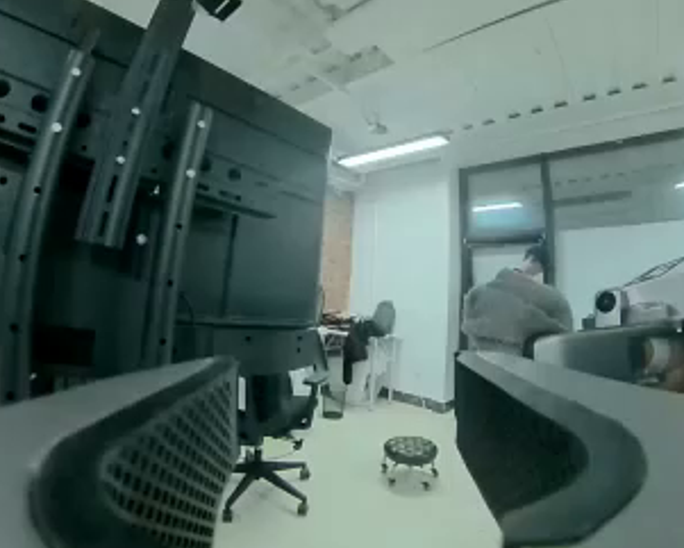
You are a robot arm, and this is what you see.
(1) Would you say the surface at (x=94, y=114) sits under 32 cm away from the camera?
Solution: No.
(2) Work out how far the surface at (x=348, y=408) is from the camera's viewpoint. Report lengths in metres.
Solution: Approx. 3.587 m.
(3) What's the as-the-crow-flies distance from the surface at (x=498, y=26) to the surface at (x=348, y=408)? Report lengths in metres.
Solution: Approx. 3.590 m.
